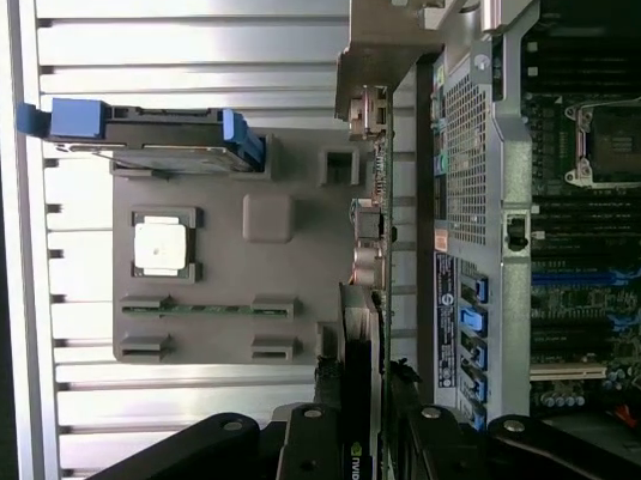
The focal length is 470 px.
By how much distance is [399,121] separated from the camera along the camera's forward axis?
1.370ft

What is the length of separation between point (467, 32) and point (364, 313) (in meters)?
0.27

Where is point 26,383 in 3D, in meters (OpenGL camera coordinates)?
(-0.266, -0.130, -0.437)

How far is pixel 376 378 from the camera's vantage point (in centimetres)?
13.8

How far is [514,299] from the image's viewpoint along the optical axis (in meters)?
0.25

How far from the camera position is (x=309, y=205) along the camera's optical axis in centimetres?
41.9

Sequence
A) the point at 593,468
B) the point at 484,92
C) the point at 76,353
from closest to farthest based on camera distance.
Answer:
1. the point at 593,468
2. the point at 484,92
3. the point at 76,353

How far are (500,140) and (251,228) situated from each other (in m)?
0.15

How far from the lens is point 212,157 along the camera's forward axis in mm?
296

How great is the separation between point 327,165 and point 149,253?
0.17 meters

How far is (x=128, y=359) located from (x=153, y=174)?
0.16 meters

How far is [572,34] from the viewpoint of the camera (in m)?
0.39

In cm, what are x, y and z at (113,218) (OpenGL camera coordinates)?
(-18.1, 1.9, -41.8)

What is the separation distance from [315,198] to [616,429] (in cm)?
31.8

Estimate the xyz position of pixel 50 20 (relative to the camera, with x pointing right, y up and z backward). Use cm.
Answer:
(-23.8, 19.4, -42.0)

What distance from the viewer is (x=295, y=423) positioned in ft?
0.33

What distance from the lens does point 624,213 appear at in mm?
399

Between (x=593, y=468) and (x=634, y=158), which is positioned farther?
(x=634, y=158)

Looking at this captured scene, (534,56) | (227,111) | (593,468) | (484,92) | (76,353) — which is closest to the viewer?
(593,468)

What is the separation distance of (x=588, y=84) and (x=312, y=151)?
246mm

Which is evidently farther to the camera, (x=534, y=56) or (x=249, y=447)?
(x=534, y=56)

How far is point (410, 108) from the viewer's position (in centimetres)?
41.6

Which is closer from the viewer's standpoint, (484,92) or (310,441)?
(310,441)
